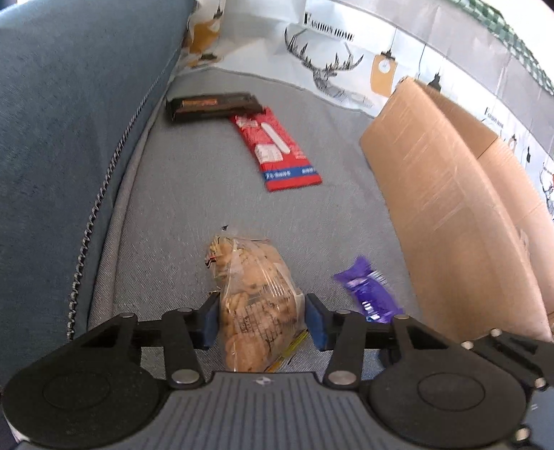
From where the camera sits, does the surface at <375, 48> lie nearer than the surface at <183, 279>? nope
How much distance separates the camera from the surface at <76, 119> in centimeters? ~10.6cm
Tell me: the surface at <44, 149> or the surface at <122, 134>, which is nearer the camera? the surface at <44, 149>
